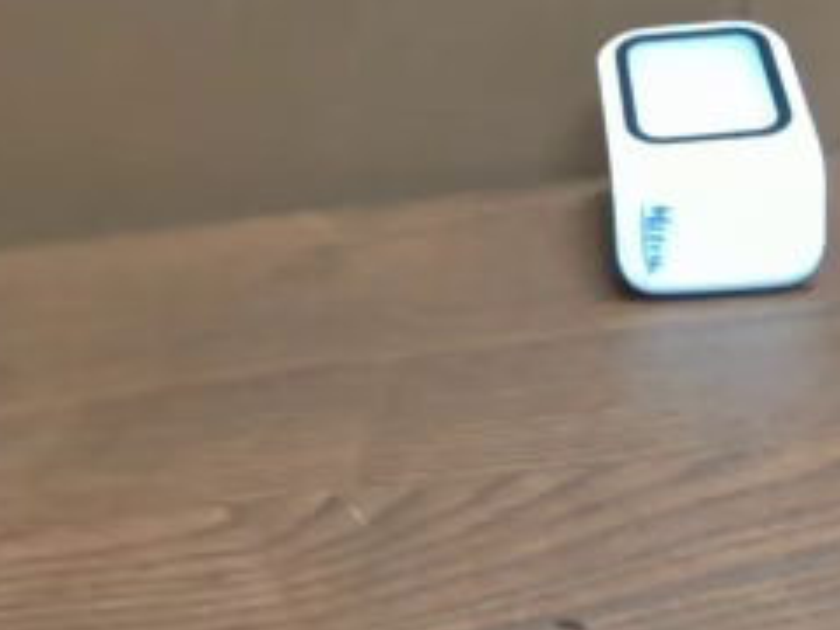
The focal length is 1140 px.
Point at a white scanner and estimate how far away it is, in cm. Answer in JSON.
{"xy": [712, 131], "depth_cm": 49.7}
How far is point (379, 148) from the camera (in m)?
0.64
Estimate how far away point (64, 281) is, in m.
0.60
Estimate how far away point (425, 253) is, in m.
0.58
